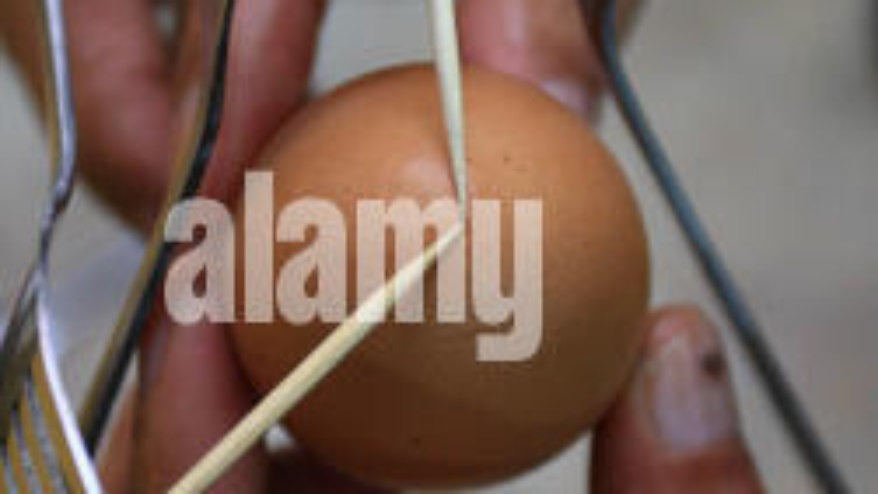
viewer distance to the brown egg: 0.24 meters
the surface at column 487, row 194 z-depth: 0.24 meters
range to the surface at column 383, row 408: 0.25 meters
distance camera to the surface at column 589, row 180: 0.25 meters
